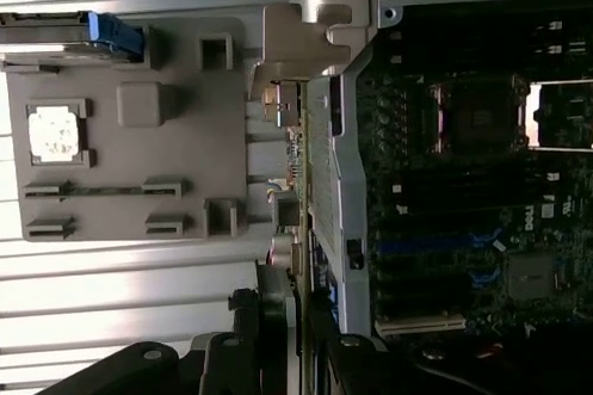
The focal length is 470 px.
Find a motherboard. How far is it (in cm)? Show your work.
Location: (493, 112)
Opposite edges: (496, 11), (503, 331)
Size in pixels = √((503 - 496)² + (331 - 11)²) = 320 px
Real size ≈ 31.1 cm
Distance from the camera = focal length · real size / size in pixels = 470 · 31.1 / 320 = 45.7 cm
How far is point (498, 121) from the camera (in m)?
0.433
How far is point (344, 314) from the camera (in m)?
0.302
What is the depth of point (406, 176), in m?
0.439
